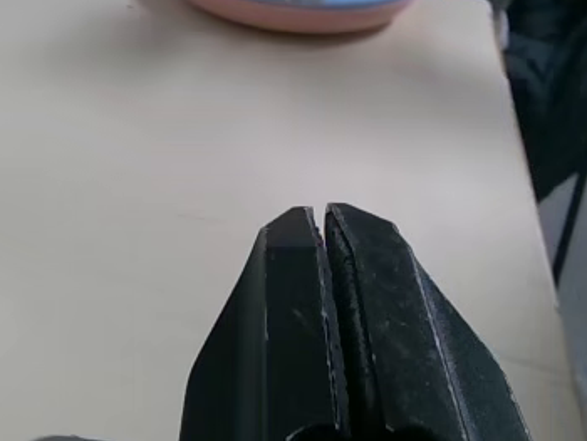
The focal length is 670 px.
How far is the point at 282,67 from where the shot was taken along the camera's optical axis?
0.361 metres

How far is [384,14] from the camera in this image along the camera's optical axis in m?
0.406

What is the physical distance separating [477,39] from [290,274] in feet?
1.254

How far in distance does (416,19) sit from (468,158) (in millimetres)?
147

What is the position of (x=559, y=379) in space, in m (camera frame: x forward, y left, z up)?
(0.228, -0.087, -0.052)

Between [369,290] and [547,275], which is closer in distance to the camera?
[369,290]

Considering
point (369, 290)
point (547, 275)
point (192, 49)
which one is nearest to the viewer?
point (369, 290)

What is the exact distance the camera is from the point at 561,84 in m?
1.079

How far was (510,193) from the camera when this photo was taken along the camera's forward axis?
0.305 m

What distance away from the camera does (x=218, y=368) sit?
68 mm

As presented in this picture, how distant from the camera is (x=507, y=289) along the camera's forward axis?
0.258 metres

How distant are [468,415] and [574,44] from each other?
3.714ft

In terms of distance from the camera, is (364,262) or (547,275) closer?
(364,262)

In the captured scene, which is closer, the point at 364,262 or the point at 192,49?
the point at 364,262

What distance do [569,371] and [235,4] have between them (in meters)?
0.265

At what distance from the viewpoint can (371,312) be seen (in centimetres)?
7.0

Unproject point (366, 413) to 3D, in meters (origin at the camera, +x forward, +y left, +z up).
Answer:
(0.062, -0.007, -0.017)

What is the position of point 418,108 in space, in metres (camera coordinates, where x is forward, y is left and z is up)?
(0.349, -0.065, 0.059)

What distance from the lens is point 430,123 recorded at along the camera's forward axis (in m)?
0.339

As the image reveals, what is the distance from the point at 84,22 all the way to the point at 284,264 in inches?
13.57

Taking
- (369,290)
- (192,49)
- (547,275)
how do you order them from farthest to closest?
(192,49), (547,275), (369,290)

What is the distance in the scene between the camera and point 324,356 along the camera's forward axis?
0.215 feet
